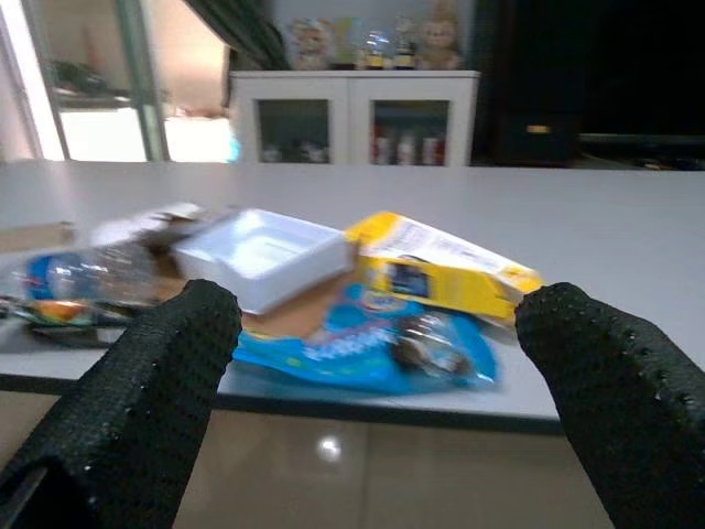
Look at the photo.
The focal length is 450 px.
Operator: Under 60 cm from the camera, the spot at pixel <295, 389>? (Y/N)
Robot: Y
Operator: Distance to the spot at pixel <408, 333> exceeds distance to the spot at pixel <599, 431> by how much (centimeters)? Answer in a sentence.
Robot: The depth of the spot at pixel <408, 333> exceeds that of the spot at pixel <599, 431> by 21.1 cm.
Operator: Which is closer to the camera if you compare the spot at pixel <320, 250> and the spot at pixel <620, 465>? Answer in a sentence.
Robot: Of the spot at pixel <320, 250> and the spot at pixel <620, 465>, the shallower in depth is the spot at pixel <620, 465>.
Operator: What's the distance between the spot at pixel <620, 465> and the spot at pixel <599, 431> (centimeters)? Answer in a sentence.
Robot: The distance of the spot at pixel <620, 465> from the spot at pixel <599, 431> is about 0.6 cm.
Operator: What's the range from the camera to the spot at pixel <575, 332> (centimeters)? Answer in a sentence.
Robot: The camera depth at the spot at pixel <575, 332> is 8.3 cm.
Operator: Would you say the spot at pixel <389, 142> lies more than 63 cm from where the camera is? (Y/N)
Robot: Y
